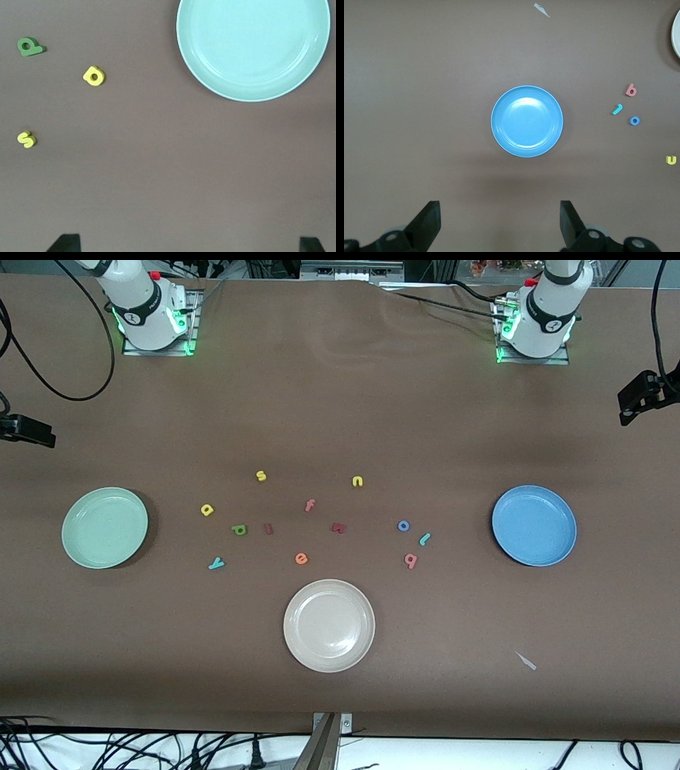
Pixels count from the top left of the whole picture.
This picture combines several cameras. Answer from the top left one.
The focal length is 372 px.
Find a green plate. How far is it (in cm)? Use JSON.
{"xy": [253, 22], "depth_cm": 49.5}
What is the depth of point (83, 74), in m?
0.53
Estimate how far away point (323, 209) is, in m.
0.60
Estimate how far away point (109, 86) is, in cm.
53.5
